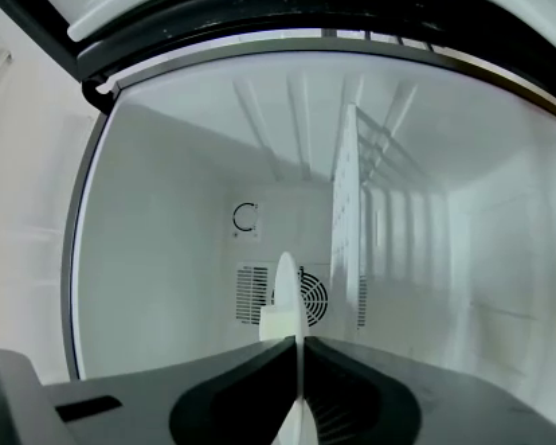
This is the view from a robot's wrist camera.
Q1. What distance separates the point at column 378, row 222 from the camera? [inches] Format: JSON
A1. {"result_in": 11.6}

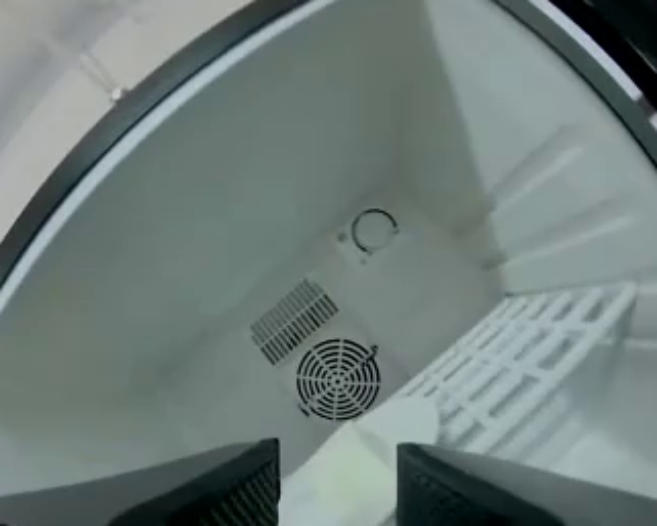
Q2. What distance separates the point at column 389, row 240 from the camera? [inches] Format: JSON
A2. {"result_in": 12.8}

